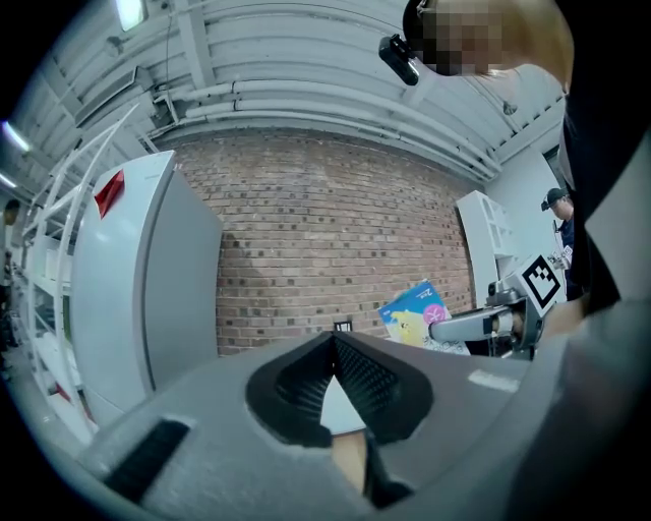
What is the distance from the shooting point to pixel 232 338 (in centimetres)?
74.2

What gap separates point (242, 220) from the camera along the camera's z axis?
89.7 centimetres

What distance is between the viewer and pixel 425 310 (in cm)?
18.6

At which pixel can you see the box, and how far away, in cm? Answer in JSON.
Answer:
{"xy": [414, 312], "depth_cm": 19.1}

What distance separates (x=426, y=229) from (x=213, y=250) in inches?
61.62

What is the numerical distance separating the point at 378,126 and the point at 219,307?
1941 mm

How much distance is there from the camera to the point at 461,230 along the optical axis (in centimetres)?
132.7

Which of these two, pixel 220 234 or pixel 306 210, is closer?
pixel 220 234

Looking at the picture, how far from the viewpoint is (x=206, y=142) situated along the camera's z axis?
3.124 ft

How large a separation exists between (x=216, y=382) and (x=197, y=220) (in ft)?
2.464

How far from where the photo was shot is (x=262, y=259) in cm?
87.7

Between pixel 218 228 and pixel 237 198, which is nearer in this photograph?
pixel 218 228

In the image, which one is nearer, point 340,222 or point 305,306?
point 305,306

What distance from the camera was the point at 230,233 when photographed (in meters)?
0.863

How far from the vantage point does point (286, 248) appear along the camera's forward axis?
92.1 cm

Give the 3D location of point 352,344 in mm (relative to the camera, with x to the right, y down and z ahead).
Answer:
(14, 55, 89)

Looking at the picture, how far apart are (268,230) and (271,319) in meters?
0.541

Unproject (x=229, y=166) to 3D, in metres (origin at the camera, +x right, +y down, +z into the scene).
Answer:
(-0.773, -0.701, 0.952)
